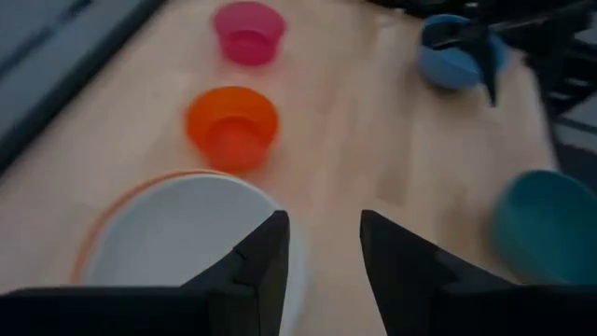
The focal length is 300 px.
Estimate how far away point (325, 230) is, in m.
0.375
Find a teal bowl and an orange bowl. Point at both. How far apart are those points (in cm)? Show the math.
Teal bowl: pixel (544, 229), depth ≈ 40.6 cm
Orange bowl: pixel (230, 120), depth ≈ 42.8 cm
Offset across the image ≈ 45.6 cm
Depth offset = 42.8 − 40.6 = 2.2 cm
Distance = √(offset across the image² + depth offset²) = √(45.6² + 2.2²) = 45.7 cm
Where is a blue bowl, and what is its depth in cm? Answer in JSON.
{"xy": [449, 66], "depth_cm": 47.8}
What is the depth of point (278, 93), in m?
0.477
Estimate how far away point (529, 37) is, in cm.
64.4
